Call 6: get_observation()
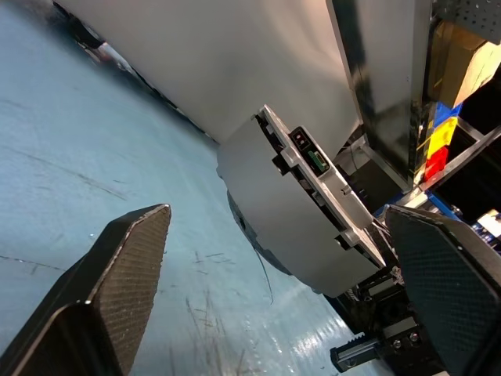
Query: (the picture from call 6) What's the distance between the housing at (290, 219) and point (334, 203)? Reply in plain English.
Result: Just about 0.016 m.
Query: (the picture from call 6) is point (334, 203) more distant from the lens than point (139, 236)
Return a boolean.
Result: True
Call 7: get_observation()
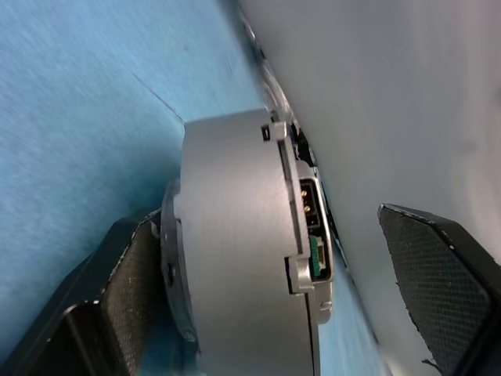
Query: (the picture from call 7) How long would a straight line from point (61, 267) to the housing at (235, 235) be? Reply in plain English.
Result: About 0.043 m.
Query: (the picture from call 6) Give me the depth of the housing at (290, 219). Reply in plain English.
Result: That's 0.107 m.
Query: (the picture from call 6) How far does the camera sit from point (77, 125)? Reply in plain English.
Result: 0.283 m, roughly.
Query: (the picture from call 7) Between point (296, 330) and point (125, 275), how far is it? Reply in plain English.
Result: They're about 0.043 m apart.
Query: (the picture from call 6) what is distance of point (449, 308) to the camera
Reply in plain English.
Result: Estimated at 0.072 m.
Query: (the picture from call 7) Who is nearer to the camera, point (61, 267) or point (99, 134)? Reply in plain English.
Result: That's point (61, 267).
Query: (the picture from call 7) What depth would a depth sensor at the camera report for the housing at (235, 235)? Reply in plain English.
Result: The camera is 0.074 m from the housing at (235, 235).
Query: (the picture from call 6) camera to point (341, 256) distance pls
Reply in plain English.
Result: Estimated at 0.107 m.
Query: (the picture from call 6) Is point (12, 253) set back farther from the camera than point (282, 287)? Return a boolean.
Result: False
